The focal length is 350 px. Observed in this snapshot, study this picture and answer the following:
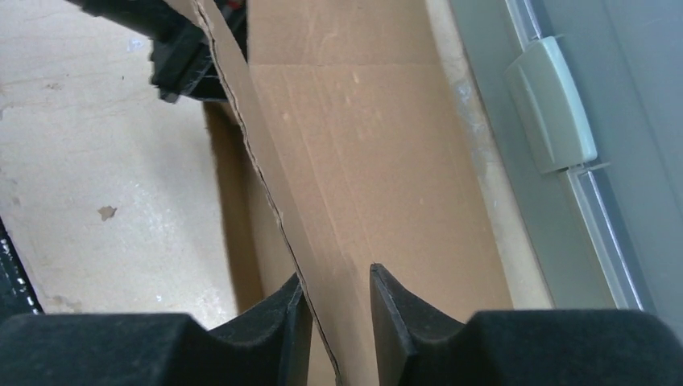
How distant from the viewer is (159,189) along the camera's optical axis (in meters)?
0.337

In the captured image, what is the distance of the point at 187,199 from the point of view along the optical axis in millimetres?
338

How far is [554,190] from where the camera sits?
276 millimetres

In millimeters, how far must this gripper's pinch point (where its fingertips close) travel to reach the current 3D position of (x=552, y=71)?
193

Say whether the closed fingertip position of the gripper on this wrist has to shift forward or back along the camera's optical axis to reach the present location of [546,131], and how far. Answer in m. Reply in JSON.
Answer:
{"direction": "forward", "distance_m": 0.098}

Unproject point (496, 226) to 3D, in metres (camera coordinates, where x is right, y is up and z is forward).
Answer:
(0.151, -0.029, 0.354)

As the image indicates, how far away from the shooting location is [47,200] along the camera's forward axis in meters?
0.329

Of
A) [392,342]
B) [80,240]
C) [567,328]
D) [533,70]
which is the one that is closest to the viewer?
[567,328]

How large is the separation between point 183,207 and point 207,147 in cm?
6.3

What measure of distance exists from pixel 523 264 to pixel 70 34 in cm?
51.1

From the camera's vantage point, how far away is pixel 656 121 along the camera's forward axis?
208 mm

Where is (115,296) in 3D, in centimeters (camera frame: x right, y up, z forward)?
(-21.8, -9.2, 32.5)

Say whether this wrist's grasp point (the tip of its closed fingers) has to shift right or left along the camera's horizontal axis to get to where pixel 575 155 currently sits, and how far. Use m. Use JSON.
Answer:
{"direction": "right", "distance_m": 0.153}

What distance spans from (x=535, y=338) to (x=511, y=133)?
325 millimetres

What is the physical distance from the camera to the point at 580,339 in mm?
32

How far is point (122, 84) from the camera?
34.5cm

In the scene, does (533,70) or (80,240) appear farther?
(80,240)

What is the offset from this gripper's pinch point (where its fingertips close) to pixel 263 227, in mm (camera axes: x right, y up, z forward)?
(-80, -2, 190)

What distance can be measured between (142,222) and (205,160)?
84 mm

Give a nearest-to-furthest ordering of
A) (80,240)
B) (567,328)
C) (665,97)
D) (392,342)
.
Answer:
(567,328) < (392,342) < (665,97) < (80,240)

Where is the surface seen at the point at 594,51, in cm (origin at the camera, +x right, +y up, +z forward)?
(16.3, 9.8, 23.0)

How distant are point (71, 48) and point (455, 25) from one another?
0.394m

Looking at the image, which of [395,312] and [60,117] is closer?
[395,312]

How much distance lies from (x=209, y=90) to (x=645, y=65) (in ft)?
0.912

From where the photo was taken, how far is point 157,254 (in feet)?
1.086

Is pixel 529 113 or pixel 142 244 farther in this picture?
pixel 142 244

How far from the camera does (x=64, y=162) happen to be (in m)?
0.334
